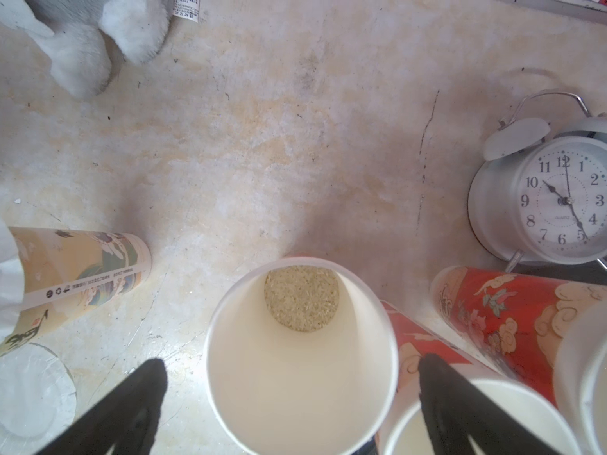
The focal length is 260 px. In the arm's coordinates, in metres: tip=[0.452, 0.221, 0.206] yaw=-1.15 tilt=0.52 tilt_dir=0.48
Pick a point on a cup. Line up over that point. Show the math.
Cup: pixel (402, 440)
Spot straight below the gripper: (295, 300)
Offset right in the picture: about 0.049 m
Offset up in the picture: about -0.036 m
Picture right, in the arm's axes = (cos(yaw), sin(yaw)) = (cos(-1.15), sin(-1.15)) = (0.408, -0.913)
Picture up, in the arm's axes = (-sin(yaw), cos(yaw)) = (0.913, 0.408)
Move = offset right * picture right + offset up * picture up = 0.049 * (0.408, -0.913) + (-0.036) * (0.913, 0.408) = (-0.013, -0.059) m
Target = tip + move = (0.452, 0.221) + (-0.013, -0.059) = (0.439, 0.162) m
Length of the move = sqrt((-0.013)^2 + (-0.059)^2) = 0.060 m
Already lined up (within 0.02 m)? 0.060 >= 0.02, so no
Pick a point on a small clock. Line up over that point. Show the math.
Small clock: pixel (553, 194)
Spot straight below the gripper: (295, 300)
Offset right in the picture: about 0.223 m
Offset up in the picture: about 0.087 m
Picture right, in the arm's axes = (cos(yaw), sin(yaw)) = (cos(-1.15), sin(-1.15)) = (0.408, -0.913)
Picture up, in the arm's axes = (-sin(yaw), cos(yaw)) = (0.913, 0.408)
Move = offset right * picture right + offset up * picture up = 0.223 * (0.408, -0.913) + 0.087 * (0.913, 0.408) = (0.170, -0.168) m
Target = tip + move = (0.452, 0.221) + (0.170, -0.168) = (0.622, 0.053) m
Length of the move = sqrt(0.170^2 + (-0.168)^2) = 0.239 m
Already lined up (within 0.02 m)? 0.239 >= 0.02, so no
